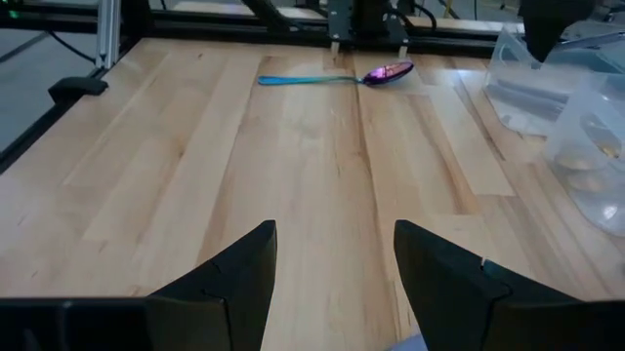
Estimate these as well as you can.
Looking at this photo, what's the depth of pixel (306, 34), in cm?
49.3cm
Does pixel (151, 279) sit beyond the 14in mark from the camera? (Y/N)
N
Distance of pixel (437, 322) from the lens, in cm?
7.9cm
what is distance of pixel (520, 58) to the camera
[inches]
15.1in
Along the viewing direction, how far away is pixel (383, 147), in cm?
33.5cm
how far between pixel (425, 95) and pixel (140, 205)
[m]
0.358m
